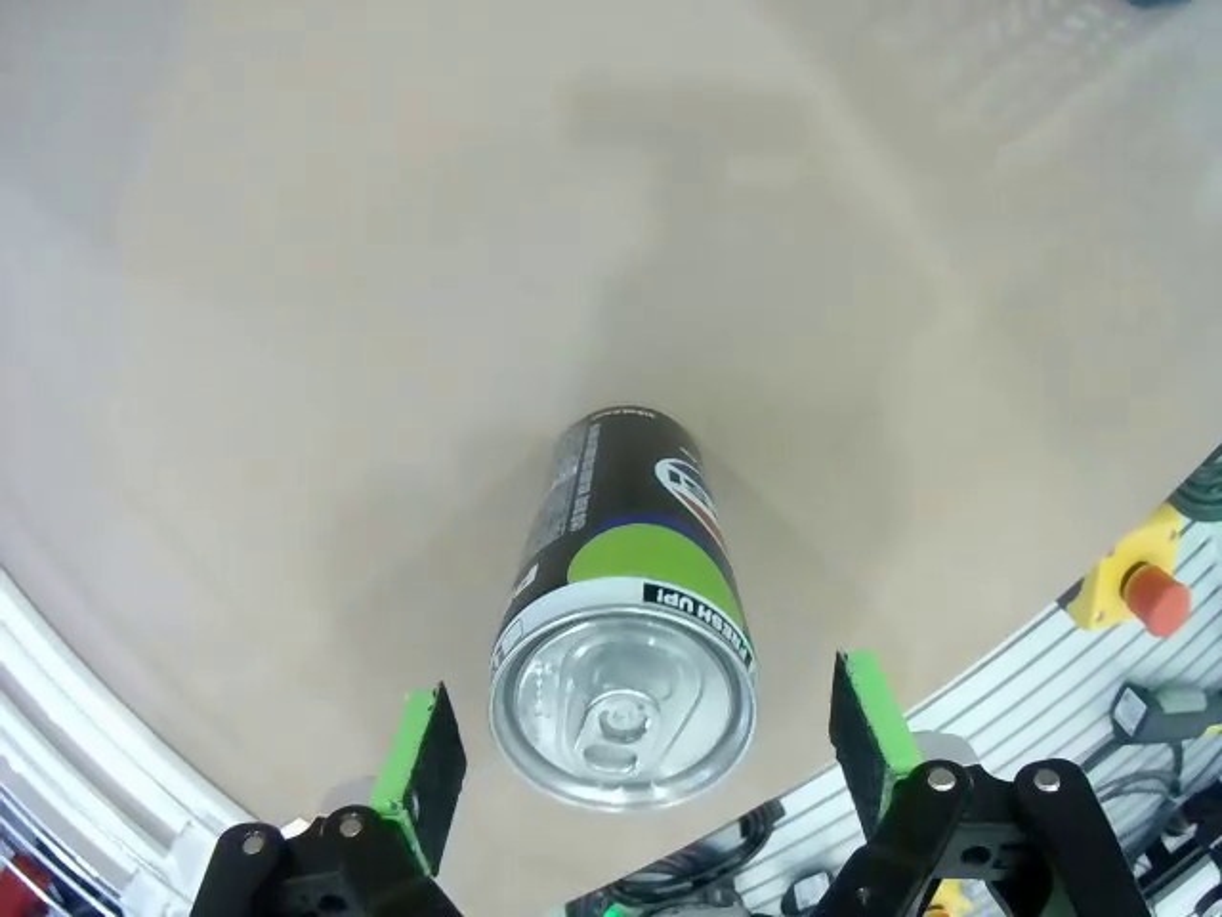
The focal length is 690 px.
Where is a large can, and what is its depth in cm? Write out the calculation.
Location: (621, 707)
Opposite edges: (508, 608), (739, 608)
Apparent span = 739 - 508 = 231 px
True span ~ 4.7 cm
Depth = focal length * true span / apparent span = 690 * 4.7 / 231 = 14.0 cm
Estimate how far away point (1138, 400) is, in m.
0.241
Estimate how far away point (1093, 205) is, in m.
0.214
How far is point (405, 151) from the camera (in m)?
0.217
